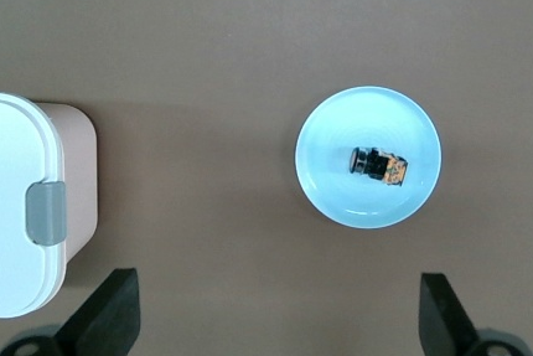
The box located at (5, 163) on the left side of the tool? Yes.
gripper pushed 40 cm where it points... still short of the box? No.
